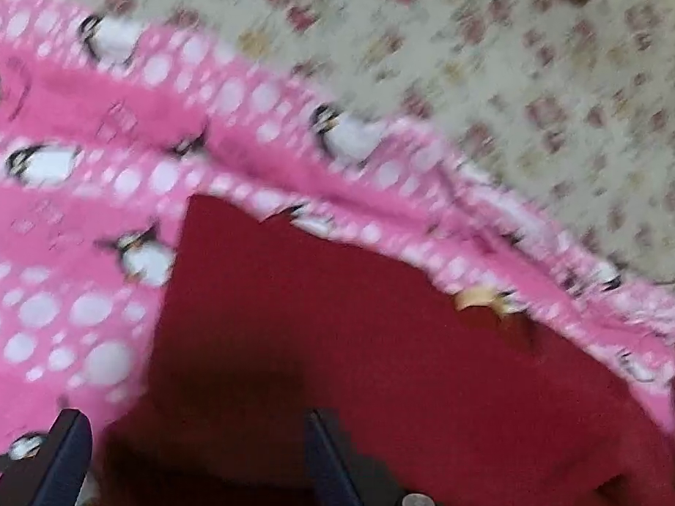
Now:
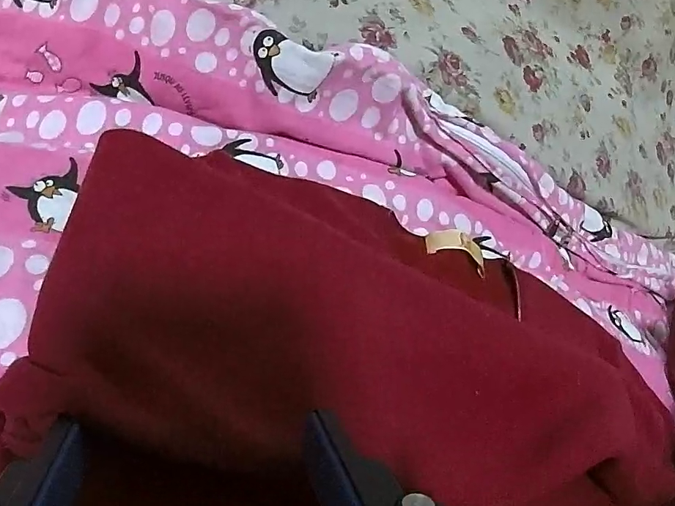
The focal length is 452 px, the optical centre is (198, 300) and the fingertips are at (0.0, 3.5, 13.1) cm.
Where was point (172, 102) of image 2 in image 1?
[236, 166]
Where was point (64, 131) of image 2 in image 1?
[139, 189]
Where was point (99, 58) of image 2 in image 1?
[170, 121]
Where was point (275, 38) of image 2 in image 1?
[331, 112]
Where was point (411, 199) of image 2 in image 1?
[444, 259]
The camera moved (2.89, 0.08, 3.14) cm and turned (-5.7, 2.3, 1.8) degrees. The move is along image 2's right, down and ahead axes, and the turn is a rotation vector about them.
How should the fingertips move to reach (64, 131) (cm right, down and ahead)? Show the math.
Match in image 1: (139, 189)
Lens distortion: too large to triangulate
Depth by eye ≈ 26.4 cm
Right of the camera ≈ -8.5 cm
Down from the camera ≈ -10.8 cm
Offset = (right, down, depth) − fingertips = (-8.5, -10.8, 26.4) − (0.0, 3.5, 13.1) = (-8.5, -14.3, 13.3) cm
Between the fingers? no
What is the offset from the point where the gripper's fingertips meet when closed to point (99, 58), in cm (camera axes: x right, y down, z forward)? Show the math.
Match in image 1: (170, 121)
Lens distortion: too large to triangulate
Depth by eye ≈ 27.2 cm
Right of the camera ≈ -6.8 cm
Down from the camera ≈ -16.6 cm
Offset = (right, down, depth) − fingertips = (-6.8, -16.6, 27.2) − (0.0, 3.5, 13.1) = (-6.8, -20.1, 14.1) cm
Between the fingers? no
